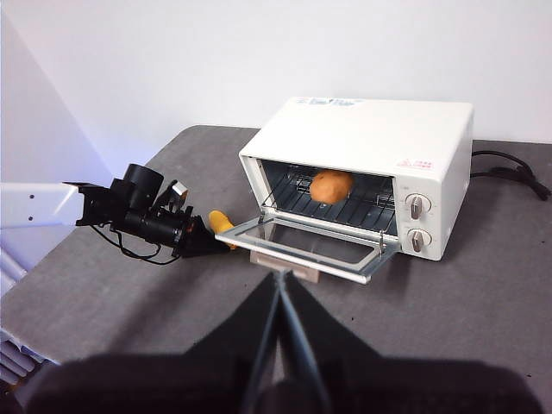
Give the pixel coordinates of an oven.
(371, 164)
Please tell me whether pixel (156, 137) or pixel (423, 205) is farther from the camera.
Pixel (156, 137)
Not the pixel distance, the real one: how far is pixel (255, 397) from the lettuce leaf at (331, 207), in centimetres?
This image doesn't seem to have a lettuce leaf in it.
